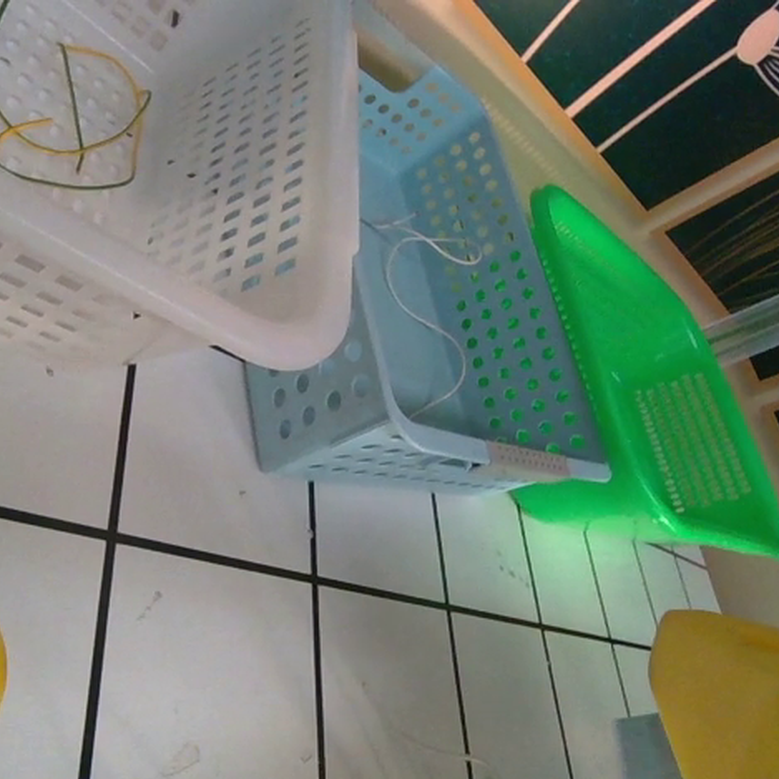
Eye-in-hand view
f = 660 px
> Gust hitting the white basket at pixel (203, 248) on its centre-facing side: would it move left or right in the photo?
1. right
2. left
2. left
> Pushing the white basket at pixel (203, 248) from its left side in the image, would it travel toward the middle or the edge of the photo?
1. the middle
2. the edge
1. the middle
